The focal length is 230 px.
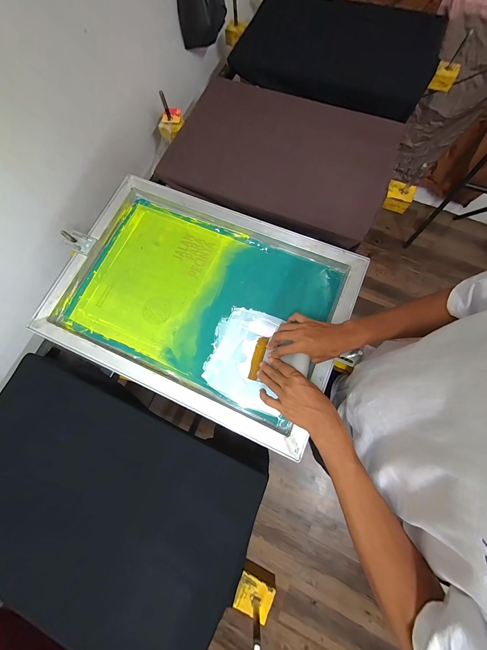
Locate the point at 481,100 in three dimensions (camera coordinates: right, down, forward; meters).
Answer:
(1.092, -1.030, 1.039)

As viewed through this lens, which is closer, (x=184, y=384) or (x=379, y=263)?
(x=184, y=384)

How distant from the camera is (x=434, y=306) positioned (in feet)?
1.189

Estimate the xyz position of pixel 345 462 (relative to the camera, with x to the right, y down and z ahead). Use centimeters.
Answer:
(14.2, 19.2, 31.6)

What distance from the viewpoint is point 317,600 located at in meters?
1.083

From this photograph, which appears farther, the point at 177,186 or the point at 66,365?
the point at 177,186

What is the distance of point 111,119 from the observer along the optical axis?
2.433ft

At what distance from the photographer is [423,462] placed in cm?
23.5

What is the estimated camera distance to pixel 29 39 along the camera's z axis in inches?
21.84

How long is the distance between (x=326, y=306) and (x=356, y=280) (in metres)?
0.088

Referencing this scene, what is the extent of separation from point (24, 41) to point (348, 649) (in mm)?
2437

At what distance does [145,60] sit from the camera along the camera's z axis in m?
0.644

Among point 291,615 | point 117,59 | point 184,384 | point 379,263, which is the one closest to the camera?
point 184,384

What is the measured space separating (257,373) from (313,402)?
4.98 inches

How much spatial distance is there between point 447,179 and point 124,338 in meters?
1.954

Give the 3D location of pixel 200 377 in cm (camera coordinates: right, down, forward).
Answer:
(-9.4, 11.7, 50.2)

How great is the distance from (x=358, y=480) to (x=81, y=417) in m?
0.563

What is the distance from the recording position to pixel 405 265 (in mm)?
1461

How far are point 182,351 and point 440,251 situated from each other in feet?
6.013

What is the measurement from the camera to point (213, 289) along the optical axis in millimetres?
549

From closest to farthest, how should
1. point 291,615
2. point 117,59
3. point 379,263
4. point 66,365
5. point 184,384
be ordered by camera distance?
point 184,384, point 66,365, point 117,59, point 291,615, point 379,263

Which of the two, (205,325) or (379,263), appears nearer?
(205,325)

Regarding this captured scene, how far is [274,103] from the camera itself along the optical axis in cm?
71.0
